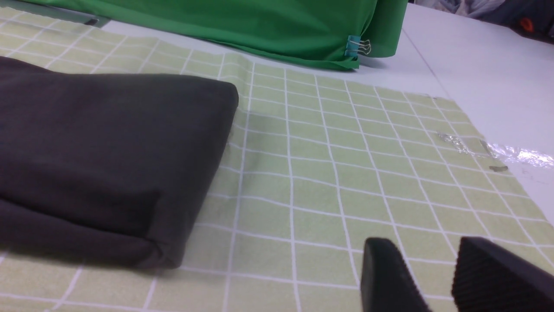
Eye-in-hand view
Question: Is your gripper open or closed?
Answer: It looks open, with a gap between the two dark fingertips.

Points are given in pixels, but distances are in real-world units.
Question: What's the length of the vector from point x=73, y=82 to point x=17, y=157?
Answer: ~0.128 m

Question: So how far away from us is the point located at x=484, y=73 in this picture?
Answer: ~0.819 m

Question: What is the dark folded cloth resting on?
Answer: The pale green gridded surface.

Question: So how far is point x=501, y=99 from the point located at x=484, y=73?
Answer: ~0.131 m

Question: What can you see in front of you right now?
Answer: I see a folded dark cloth lying on a pale green surface with a white grid, with bright green fabric held by a clip behind it.

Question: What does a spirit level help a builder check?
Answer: It shows whether a surface is level or upright.

Question: Need the farther of point x=191, y=143 and point x=501, y=99 from the camera.
Answer: Point x=501, y=99

